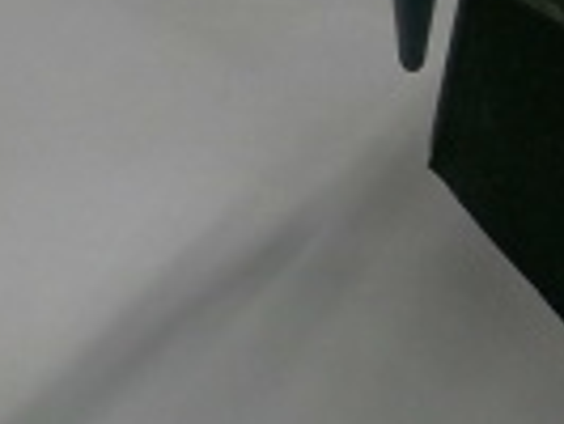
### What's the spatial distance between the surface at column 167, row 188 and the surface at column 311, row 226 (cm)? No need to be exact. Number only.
5

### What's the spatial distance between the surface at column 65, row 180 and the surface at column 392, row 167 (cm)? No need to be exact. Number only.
12

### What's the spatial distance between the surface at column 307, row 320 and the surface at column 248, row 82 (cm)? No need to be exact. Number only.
8

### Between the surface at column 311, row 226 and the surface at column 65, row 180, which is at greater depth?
surface at column 311, row 226

